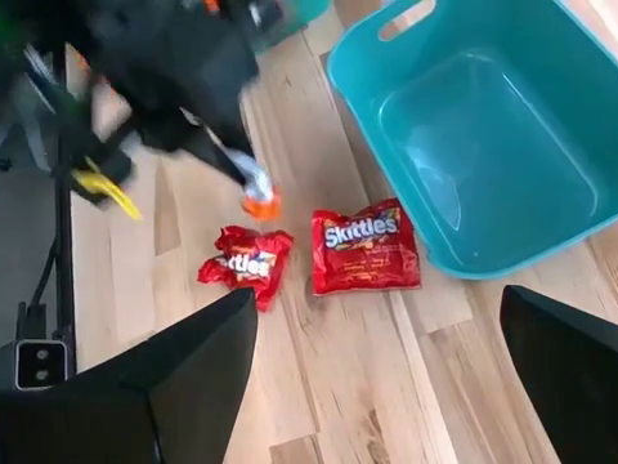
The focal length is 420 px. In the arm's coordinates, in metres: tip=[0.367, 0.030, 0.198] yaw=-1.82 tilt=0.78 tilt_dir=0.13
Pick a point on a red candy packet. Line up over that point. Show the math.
Red candy packet: at (250, 263)
Going straight down, the gripper lands at: (462, 353)
Offset right in the image ≈ -0.161 m
Offset up in the image ≈ 0.075 m
Image right, in the arm's axes = (cos(yaw), sin(yaw)) = (cos(-1.82), sin(-1.82)) = (-0.247, -0.969)
Image up, in the arm's axes = (-sin(yaw), cos(yaw)) = (0.969, -0.247)
Move = offset right × image right + offset up × image up = -0.161 × (-0.247, -0.969) + 0.075 × (0.969, -0.247) = (0.112, 0.137) m
Goal = tip + move = (0.367, 0.030) + (0.112, 0.137) = (0.479, 0.167) m
Distance to move = √(0.112² + 0.137²) = 0.177 m
Lined up already (within 0.02 m)? 0.177 ≥ 0.02, so no
